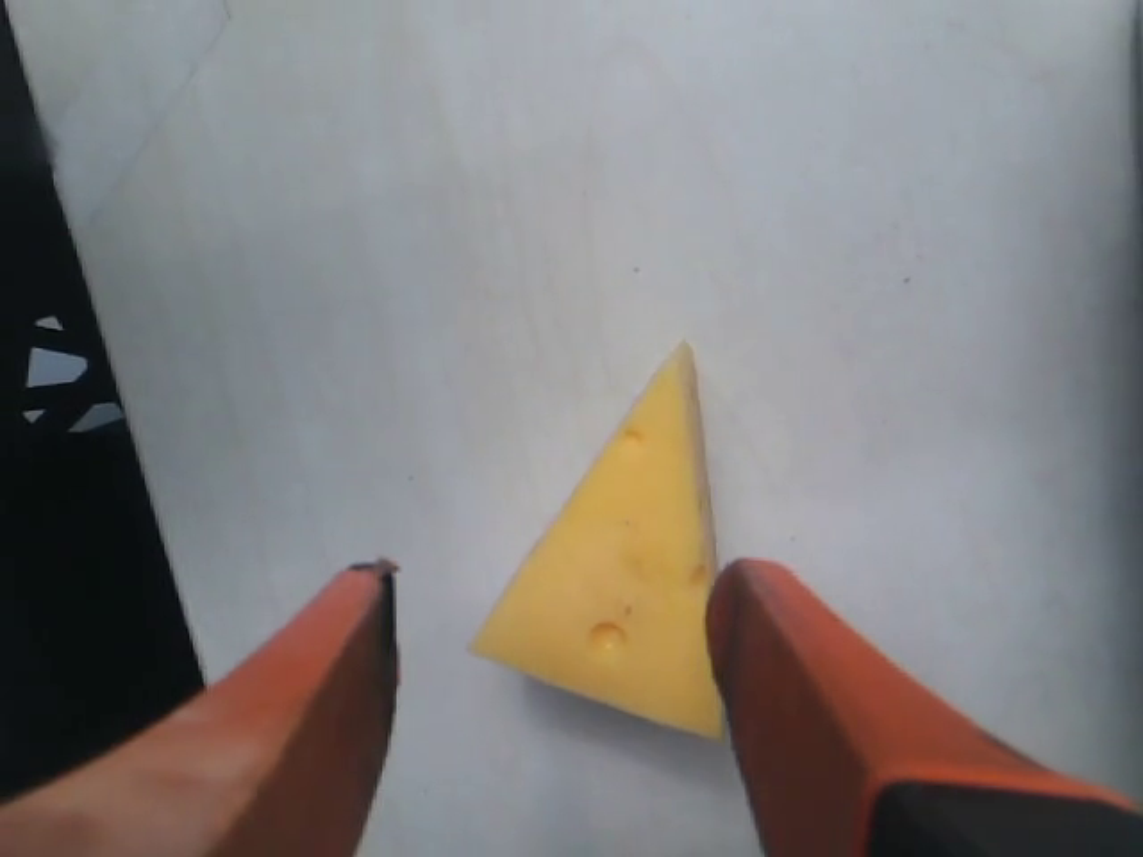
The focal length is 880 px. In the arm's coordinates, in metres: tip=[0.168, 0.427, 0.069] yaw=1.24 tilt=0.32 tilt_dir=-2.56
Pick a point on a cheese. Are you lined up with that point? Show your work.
Cheese: pixel (625, 556)
Where the gripper would land: (619, 528)
Gap right in the picture ≈ 0.001 m
Gap up in the picture ≈ -0.006 m
Picture right, in the arm's axes = (cos(yaw), sin(yaw)) = (cos(1.24), sin(1.24)) = (0.325, 0.946)
Picture up, in the arm's axes = (-sin(yaw), cos(yaw)) = (-0.946, 0.325)
Move = gap right × picture right + gap up × picture up = 0.001 × (0.325, 0.946) + (-0.006) × (-0.946, 0.325) = (0.006, -0.001) m
New position = tip + move = (0.168, 0.427) + (0.006, -0.001) = (0.174, 0.426) m
Distance to move = √(0.006² + (-0.001)²) = 0.006 m
Lined up (within 0.02 m)? 0.006 < 0.02, so yes
